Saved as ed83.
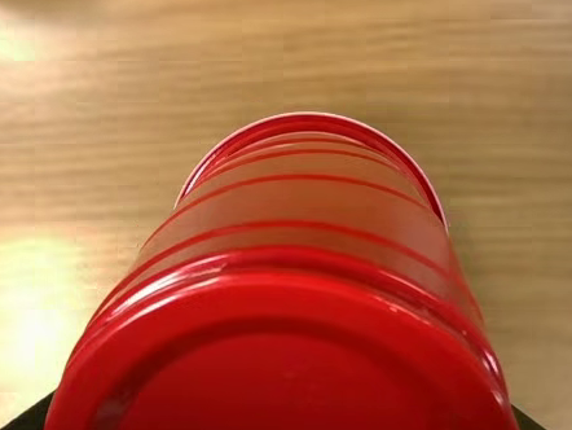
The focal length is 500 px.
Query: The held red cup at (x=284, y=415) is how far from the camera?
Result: About 6.5 centimetres.
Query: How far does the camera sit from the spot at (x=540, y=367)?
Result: About 20.8 centimetres.
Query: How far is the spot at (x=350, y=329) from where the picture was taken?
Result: About 6.1 centimetres.
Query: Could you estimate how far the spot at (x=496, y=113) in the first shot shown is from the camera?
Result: About 20.8 centimetres.
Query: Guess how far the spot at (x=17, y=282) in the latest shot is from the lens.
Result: About 20.7 centimetres.
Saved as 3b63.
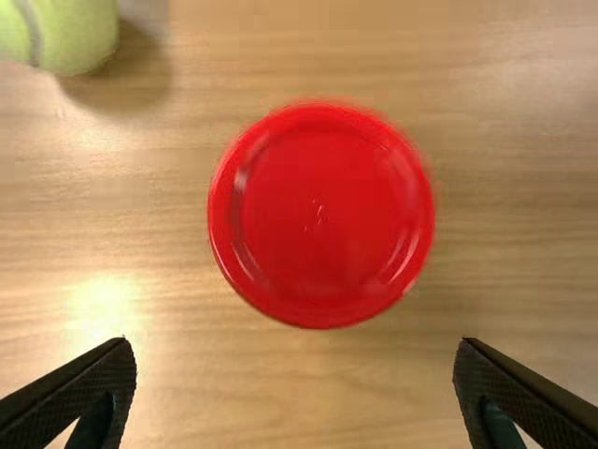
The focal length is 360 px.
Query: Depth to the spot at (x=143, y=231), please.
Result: About 21.0 centimetres.
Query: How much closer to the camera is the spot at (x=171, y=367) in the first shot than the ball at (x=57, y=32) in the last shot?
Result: 10.6 centimetres.
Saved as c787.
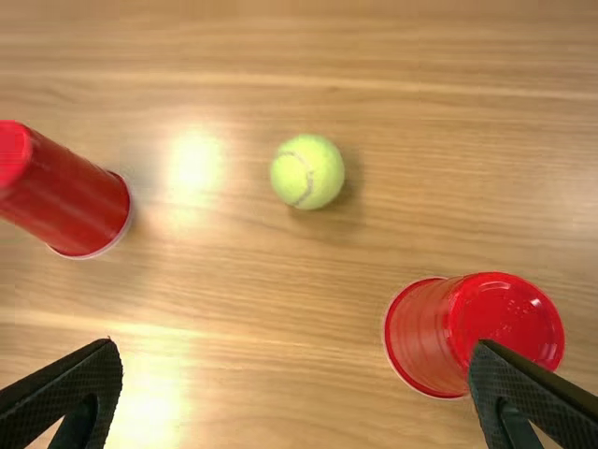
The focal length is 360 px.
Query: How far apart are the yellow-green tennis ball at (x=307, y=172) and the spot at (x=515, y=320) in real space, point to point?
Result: About 17.3 centimetres.
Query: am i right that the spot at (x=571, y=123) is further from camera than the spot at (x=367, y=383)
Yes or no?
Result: Yes.
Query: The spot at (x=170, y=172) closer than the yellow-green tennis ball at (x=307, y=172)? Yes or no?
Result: No.
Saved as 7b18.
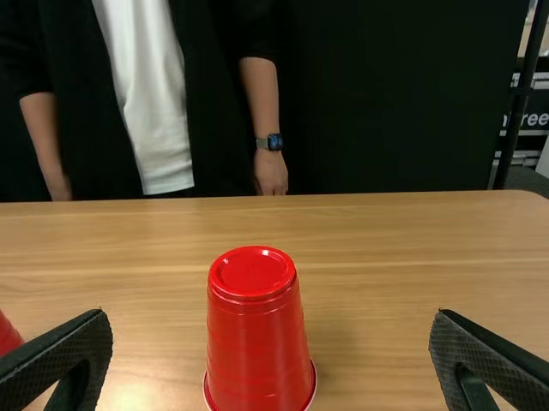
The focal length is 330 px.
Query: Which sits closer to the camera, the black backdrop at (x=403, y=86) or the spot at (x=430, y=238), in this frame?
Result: The spot at (x=430, y=238).
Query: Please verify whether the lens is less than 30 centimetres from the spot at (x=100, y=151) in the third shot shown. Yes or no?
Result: No.
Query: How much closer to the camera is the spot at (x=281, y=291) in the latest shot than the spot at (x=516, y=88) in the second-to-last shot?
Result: 15.3 centimetres.
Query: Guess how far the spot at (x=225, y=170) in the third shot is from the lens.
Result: About 36.6 centimetres.
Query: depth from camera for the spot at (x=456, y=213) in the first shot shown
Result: About 20.8 centimetres.
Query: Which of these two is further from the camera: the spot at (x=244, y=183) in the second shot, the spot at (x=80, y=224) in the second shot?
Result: The spot at (x=80, y=224) in the second shot.
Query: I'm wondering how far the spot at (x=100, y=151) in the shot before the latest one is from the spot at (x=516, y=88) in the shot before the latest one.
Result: About 44.1 centimetres.
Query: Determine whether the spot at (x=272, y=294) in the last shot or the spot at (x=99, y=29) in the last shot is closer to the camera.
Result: The spot at (x=272, y=294) in the last shot.
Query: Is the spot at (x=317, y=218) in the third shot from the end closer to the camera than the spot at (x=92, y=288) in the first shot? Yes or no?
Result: Yes.
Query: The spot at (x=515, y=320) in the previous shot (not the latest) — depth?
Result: About 19.6 centimetres.
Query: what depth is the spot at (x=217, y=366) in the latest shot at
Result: About 23.4 centimetres.
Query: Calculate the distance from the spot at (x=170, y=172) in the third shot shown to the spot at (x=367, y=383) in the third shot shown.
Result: About 27.2 centimetres.
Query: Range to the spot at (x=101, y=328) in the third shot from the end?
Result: About 20.6 centimetres.
